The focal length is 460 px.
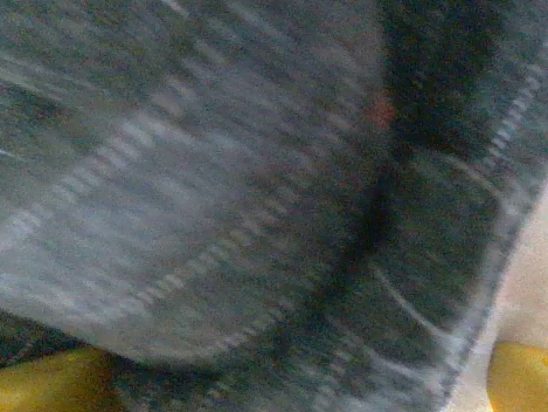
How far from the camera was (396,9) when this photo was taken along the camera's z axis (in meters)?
0.059

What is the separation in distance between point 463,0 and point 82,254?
0.062 m

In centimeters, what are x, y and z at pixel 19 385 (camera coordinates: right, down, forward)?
(-4.0, 2.8, 7.6)

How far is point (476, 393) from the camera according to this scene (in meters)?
0.095

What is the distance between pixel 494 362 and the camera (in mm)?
90

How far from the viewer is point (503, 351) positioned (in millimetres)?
86

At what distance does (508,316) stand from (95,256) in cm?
7.2

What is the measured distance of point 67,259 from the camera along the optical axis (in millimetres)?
66

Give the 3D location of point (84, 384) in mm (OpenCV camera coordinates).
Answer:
(-32, 30, 82)

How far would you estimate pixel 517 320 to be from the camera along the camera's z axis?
0.084 metres

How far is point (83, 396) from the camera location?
81mm

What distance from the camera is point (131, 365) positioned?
0.287 feet

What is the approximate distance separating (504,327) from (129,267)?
6.8cm

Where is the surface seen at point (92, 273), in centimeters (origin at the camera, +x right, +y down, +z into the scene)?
(-2.5, 0.9, 6.7)

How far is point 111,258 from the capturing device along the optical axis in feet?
0.213
